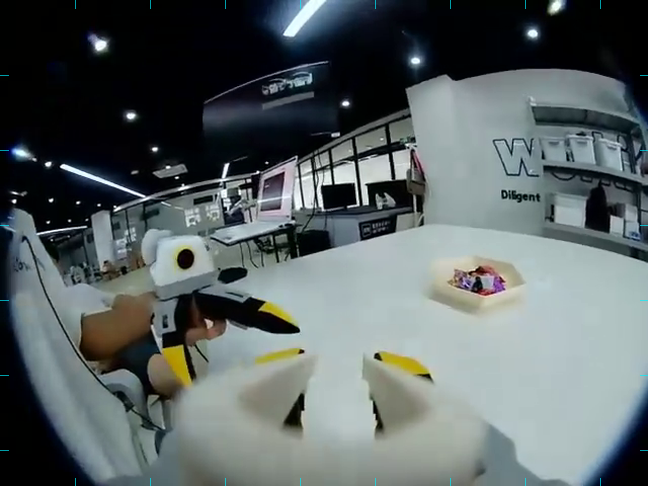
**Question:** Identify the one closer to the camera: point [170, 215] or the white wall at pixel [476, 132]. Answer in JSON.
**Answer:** {"value": "white wall at pixel [476, 132]"}

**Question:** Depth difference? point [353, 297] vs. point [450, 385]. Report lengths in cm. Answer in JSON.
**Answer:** {"value_cm": 24.2}

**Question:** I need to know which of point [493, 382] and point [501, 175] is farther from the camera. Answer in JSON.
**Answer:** {"value": "point [501, 175]"}

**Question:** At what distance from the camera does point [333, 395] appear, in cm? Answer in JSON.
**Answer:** {"value_cm": 19.1}

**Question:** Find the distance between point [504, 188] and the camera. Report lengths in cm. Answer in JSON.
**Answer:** {"value_cm": 183.2}

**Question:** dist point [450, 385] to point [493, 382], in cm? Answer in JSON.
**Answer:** {"value_cm": 5.3}

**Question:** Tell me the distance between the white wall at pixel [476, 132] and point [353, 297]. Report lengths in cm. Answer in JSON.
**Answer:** {"value_cm": 271.5}

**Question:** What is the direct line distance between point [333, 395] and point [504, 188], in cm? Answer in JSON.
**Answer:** {"value_cm": 273.3}

